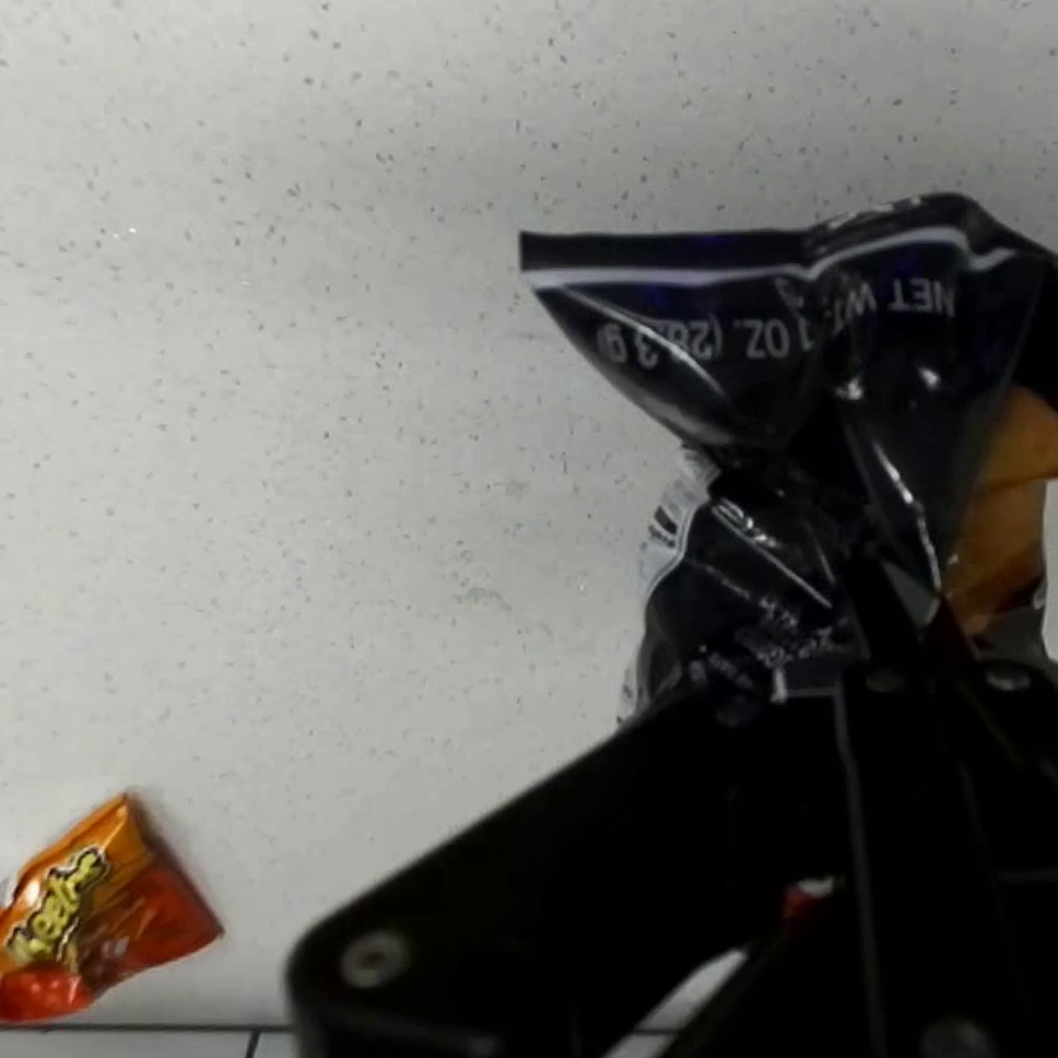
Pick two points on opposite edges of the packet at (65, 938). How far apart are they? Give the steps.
Real span ~ 7.5 cm
Opposite edges: (20, 873), (103, 991)
Apparent span = sqrt((103 - 20)**2 + (991 - 873)**2) = 144 px
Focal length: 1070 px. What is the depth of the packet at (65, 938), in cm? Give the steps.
Distance = focal length * real span / apparent span = 1070 * 7.5 / 144 = 55.7 cm
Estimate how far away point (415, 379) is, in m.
0.437
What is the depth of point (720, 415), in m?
0.151
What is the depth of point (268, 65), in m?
0.371
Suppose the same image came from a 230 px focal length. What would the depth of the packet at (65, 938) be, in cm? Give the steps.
Distance = focal length * real span / apparent span = 230 * 7.5 / 144 = 12.0 cm
